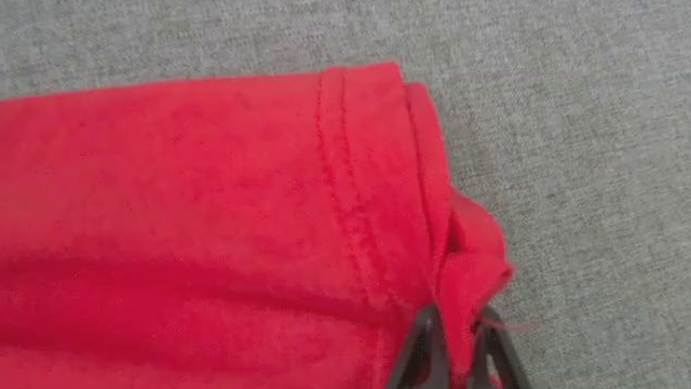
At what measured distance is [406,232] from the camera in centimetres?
11.5

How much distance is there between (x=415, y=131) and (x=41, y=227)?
0.261 feet

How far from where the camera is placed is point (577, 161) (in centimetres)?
14.0

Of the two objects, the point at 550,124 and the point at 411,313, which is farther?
the point at 550,124

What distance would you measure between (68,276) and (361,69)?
0.08 metres

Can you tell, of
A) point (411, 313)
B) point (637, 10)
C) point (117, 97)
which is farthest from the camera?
point (637, 10)

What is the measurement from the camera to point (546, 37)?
15.3 centimetres

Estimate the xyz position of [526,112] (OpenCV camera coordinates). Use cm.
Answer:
(5.0, -2.3, 14.4)

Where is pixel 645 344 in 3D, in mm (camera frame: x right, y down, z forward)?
(78, 39, 125)

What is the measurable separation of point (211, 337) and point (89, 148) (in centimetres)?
5.0

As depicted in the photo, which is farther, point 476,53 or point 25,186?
point 476,53

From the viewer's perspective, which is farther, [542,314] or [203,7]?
[203,7]

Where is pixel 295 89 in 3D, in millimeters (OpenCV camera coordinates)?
(-11, -24, 134)

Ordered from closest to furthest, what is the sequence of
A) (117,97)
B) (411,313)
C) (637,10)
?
1. (411,313)
2. (117,97)
3. (637,10)

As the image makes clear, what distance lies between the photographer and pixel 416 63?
0.15 m

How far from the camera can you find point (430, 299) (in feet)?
0.37

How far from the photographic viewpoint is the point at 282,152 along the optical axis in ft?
0.42

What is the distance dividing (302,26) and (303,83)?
0.92 inches

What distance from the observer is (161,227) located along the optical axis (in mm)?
121

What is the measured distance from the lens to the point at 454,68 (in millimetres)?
148

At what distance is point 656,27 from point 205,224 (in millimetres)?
144

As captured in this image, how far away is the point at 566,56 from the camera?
151 mm

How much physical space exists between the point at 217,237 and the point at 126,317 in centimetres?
2.4
